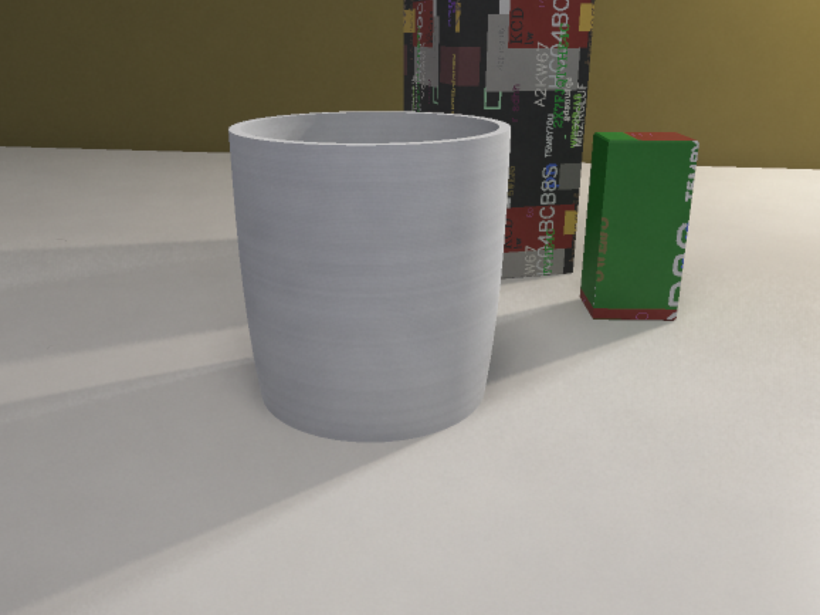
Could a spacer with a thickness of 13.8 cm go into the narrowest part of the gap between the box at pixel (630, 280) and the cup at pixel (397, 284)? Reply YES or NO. NO.
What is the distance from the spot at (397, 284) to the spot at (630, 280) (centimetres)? 15.0
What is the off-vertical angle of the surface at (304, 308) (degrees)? 2
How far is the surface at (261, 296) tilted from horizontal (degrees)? 87
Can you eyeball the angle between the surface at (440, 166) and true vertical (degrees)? 0
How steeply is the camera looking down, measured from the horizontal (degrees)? 21
